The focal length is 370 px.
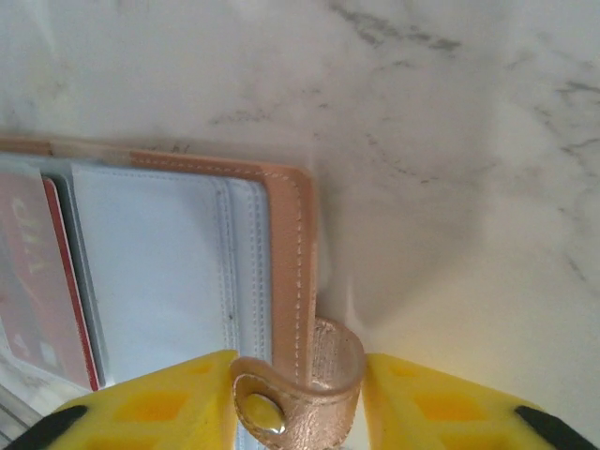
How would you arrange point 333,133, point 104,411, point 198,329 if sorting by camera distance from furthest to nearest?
point 198,329 → point 333,133 → point 104,411

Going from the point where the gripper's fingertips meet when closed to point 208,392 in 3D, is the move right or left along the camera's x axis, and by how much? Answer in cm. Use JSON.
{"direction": "left", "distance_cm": 1.8}

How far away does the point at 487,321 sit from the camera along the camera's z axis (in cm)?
8.0

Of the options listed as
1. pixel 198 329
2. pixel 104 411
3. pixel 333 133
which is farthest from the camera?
pixel 198 329

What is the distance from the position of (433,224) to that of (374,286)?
0.021 m

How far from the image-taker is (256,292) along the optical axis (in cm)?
9.3

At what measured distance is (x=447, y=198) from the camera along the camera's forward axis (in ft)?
0.252

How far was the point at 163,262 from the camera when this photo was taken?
4.01 inches

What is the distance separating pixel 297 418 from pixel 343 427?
0.042 ft

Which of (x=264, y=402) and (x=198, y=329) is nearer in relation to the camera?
(x=264, y=402)

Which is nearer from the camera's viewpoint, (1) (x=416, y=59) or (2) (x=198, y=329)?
(1) (x=416, y=59)

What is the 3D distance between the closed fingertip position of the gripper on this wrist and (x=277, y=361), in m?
0.007

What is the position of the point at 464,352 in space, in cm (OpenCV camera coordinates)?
(3.8, 2.9, 8.5)

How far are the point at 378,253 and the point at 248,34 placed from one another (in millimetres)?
60

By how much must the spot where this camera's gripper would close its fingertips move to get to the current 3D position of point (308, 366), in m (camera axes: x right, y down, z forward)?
(0.002, -0.001, 0.000)

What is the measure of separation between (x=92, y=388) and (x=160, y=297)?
0.227ft

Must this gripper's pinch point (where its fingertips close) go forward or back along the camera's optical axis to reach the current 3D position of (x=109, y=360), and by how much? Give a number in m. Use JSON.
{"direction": "forward", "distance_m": 0.036}

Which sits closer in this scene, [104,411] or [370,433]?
[104,411]

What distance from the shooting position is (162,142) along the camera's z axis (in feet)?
0.351

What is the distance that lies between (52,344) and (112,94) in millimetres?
105

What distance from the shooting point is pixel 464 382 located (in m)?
0.073

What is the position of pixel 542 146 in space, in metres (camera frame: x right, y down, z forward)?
(0.044, -0.015, 0.067)

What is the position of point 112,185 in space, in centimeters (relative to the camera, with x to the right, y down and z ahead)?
(-5.2, -1.2, 10.1)

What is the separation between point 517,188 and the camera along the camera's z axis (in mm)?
71

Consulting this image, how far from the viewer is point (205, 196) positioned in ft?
0.294

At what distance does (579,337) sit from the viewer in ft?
0.241

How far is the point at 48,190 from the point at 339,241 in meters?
0.094
